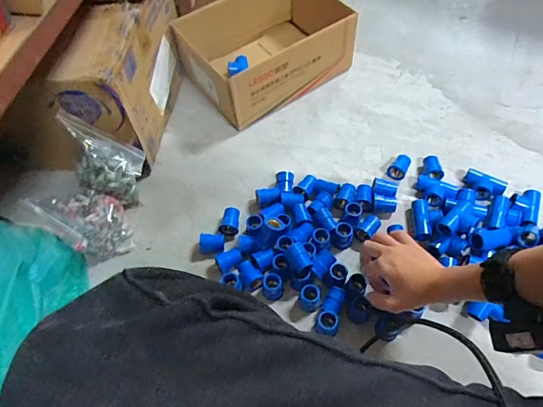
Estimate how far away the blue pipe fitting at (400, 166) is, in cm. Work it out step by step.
Edge pixels: (405, 154), (392, 179)
Real span ≈ 4.8 cm
Apparent span = √((405 − 392)² + (179 − 154)²) = 28 px
Focal length ≈ 410 px
Depth = focal length × real span / apparent span = 410 × 4.8 / 28 = 70.3 cm
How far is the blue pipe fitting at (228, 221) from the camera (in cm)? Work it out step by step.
Edge pixels: (229, 207), (229, 236)
Real span ≈ 4.8 cm
Apparent span = 236 − 207 = 29 px
Depth = focal length × real span / apparent span = 410 × 4.8 / 29 = 67.9 cm
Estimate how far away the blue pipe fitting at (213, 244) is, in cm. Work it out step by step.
Edge pixels: (198, 243), (225, 243)
Real span ≈ 4.2 cm
Apparent span = 225 − 198 = 27 px
Depth = focal length × real span / apparent span = 410 × 4.2 / 27 = 63.8 cm
